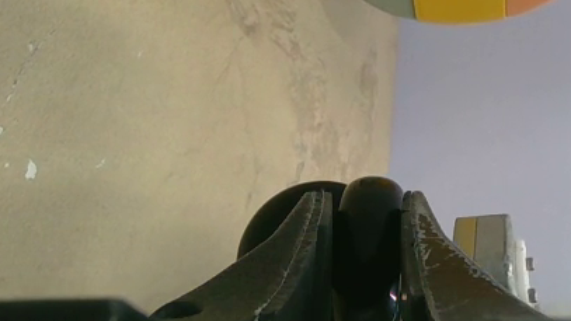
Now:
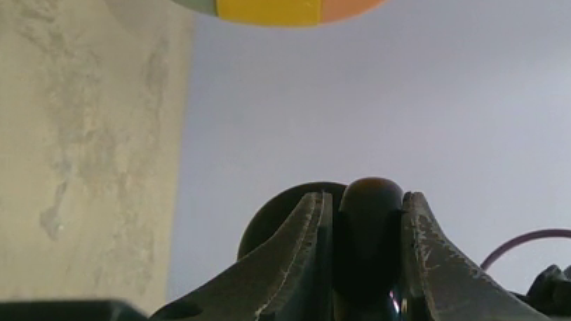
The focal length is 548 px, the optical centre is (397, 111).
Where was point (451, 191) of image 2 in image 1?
out of view
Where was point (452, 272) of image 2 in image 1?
on the gripper
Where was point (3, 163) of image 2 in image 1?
[262, 138]
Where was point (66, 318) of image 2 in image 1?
on the gripper
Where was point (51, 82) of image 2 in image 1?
[292, 79]
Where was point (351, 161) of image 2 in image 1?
[547, 160]
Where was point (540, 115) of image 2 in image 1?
out of view
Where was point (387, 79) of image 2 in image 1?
out of view
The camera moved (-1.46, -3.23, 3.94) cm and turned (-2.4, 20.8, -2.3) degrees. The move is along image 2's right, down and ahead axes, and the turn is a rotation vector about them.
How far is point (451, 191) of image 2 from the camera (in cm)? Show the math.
In image 1: out of view, so can't triangulate
Depth by eye ≈ 81.6 cm
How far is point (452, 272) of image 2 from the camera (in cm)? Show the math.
In image 1: it moves with the camera, so can't triangulate
Depth by eye ≈ 8.9 cm
